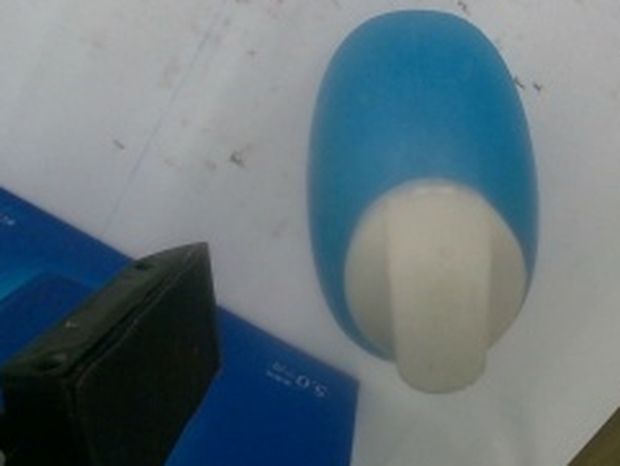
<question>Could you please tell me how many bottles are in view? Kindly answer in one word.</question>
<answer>One</answer>
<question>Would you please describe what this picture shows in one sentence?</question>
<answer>A light blue container with an off-white cap is on a white, slightly marked surface, with a black gripper finger above a dark blue printed item at the lower left.</answer>
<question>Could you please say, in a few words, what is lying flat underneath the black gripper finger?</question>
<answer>A dark blue printed sheet or box</answer>
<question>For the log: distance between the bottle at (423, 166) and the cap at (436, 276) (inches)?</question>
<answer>1.0 inches.</answer>
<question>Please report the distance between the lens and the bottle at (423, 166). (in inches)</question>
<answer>4.2 inches.</answer>
